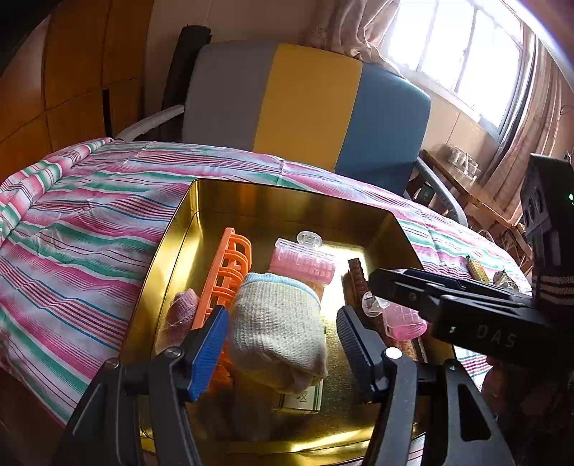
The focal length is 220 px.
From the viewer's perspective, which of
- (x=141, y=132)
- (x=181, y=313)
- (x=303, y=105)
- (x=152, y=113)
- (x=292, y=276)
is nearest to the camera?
(x=181, y=313)

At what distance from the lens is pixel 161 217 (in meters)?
0.262

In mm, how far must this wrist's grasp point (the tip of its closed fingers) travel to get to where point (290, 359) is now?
37

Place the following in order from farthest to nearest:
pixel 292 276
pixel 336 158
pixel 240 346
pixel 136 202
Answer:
1. pixel 336 158
2. pixel 136 202
3. pixel 292 276
4. pixel 240 346

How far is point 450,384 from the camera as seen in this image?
0.164 ft

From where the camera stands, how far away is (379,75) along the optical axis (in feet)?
2.146

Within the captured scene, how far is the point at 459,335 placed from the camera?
6.3cm

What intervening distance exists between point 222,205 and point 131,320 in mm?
184

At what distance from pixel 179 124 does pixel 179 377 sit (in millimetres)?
1127

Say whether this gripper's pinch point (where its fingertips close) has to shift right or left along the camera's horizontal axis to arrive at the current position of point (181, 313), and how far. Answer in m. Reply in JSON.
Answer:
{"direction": "left", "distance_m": 0.070}

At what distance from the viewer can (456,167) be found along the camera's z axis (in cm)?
101.3

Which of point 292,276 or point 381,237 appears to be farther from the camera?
point 381,237

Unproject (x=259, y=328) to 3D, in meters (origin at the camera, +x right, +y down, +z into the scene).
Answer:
(-0.012, 0.041, 0.111)

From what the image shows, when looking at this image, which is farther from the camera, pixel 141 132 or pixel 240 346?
pixel 141 132

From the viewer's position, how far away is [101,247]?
0.209 m

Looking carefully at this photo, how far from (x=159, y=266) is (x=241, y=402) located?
0.130 metres

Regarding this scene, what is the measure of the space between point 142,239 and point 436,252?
481 mm

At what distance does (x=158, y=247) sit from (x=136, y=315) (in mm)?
62

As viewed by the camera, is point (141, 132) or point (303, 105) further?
point (303, 105)

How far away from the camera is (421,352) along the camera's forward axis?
17.1cm

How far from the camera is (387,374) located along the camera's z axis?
65mm

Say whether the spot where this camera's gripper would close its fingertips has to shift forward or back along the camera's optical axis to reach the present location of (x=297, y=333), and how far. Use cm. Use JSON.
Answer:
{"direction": "back", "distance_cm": 1.8}

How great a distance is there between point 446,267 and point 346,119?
2.430 feet

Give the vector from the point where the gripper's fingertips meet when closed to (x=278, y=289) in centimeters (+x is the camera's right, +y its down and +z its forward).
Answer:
(-0.2, -1.0, 0.6)

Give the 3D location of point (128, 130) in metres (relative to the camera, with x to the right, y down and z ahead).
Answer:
(-0.529, -0.414, 0.538)

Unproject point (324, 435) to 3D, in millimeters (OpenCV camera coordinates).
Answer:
(34, 150, 130)

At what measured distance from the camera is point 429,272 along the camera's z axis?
156 millimetres
